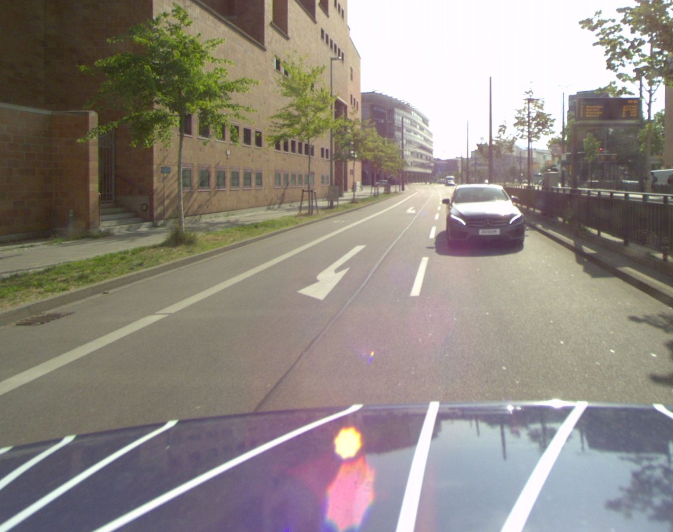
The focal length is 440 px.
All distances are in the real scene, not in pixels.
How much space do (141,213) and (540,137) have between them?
15.5 m

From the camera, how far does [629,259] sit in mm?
6503

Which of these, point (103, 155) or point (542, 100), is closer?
point (103, 155)

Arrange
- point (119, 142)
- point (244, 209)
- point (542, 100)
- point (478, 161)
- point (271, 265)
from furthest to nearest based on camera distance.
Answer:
1. point (478, 161)
2. point (244, 209)
3. point (542, 100)
4. point (119, 142)
5. point (271, 265)

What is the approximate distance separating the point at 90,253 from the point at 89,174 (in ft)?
8.91

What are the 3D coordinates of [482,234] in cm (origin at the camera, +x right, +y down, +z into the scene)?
(355, -70, 1014)

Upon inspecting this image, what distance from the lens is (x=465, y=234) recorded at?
10.3 m

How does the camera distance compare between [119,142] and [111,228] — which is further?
[119,142]

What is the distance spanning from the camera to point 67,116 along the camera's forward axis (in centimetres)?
1572

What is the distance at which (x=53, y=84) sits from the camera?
51.4 ft

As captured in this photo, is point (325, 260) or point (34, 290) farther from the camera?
point (325, 260)

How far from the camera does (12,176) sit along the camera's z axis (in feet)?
40.5

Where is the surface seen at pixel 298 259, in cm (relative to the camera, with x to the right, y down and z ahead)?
(-74, -20, 1054)

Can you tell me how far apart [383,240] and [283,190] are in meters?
14.1

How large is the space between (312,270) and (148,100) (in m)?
5.54

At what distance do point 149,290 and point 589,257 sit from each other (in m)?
7.91

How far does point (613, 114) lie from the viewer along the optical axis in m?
9.66

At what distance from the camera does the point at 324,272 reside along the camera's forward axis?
29.0 feet

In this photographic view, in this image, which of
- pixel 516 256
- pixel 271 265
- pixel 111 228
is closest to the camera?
pixel 516 256

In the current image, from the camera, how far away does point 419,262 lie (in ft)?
29.8

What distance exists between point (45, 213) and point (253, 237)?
5.08 meters

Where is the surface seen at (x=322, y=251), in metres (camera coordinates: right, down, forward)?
(-0.25, -0.39, 11.39)

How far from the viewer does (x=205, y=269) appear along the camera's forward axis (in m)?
10.2
